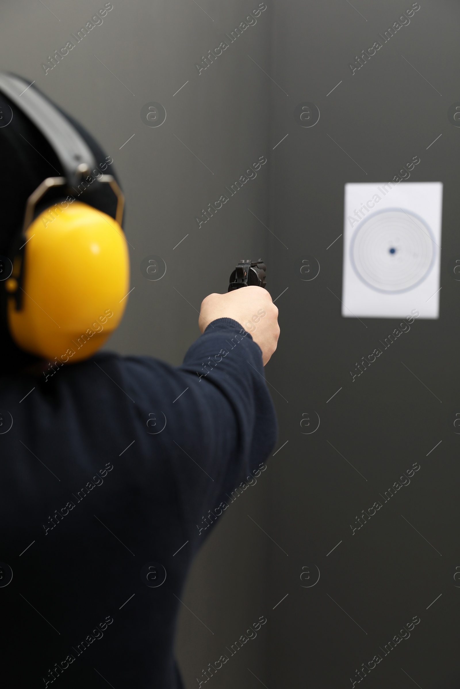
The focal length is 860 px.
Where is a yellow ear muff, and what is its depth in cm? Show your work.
Pixel: (70, 284)
Edges: (50, 360), (87, 205)
Apparent size = √((87 - 50)² + (360 - 205)²) = 159 px
Actual size ≈ 13.2 cm
Depth = focal length × actual size / apparent size = 860 × 13.2 / 159 = 71.4 cm
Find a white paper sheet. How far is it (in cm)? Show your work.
Pixel: (392, 249)
Edges: (386, 317), (400, 182)
Apparent size = √((400 - 386)² + (317 - 182)²) = 136 px
Actual size ≈ 27.1 cm
Depth = focal length × actual size / apparent size = 860 × 27.1 / 136 = 171.4 cm
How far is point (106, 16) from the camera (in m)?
1.070
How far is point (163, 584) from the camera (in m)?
0.758
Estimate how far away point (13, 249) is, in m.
0.712
